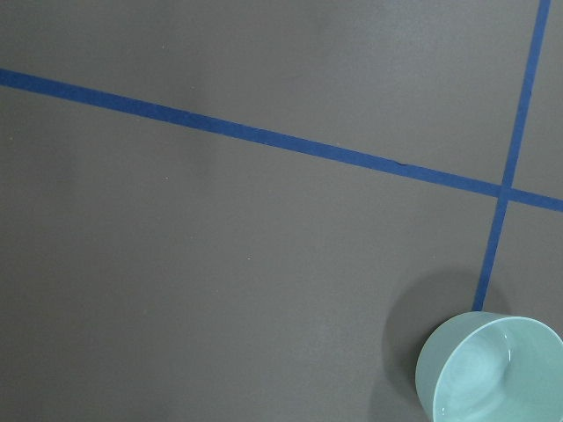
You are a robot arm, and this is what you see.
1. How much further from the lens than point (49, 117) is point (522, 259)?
8.2 cm.
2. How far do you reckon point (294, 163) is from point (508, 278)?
20.9 cm.
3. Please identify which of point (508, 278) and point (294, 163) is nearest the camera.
Point (294, 163).
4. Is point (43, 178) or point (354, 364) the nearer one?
Point (43, 178).
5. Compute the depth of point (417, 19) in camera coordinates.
30.3 cm.
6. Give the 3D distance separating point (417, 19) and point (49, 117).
26.7 cm.
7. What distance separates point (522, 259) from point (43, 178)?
37.3 cm.
